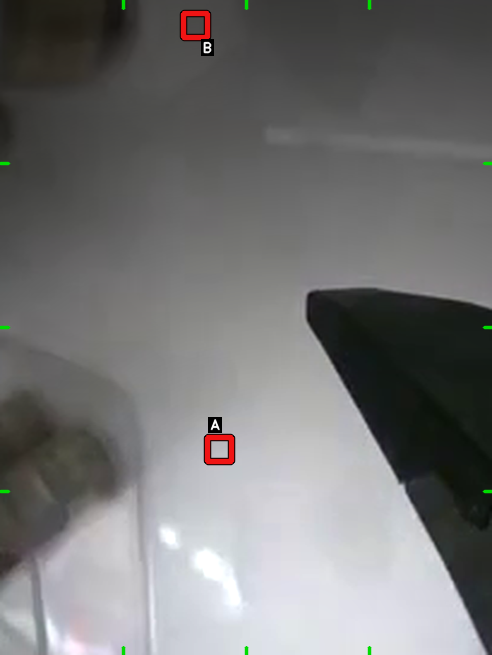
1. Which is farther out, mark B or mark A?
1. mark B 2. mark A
2. mark A
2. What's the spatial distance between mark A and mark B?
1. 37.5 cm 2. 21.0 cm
2. 21.0 cm
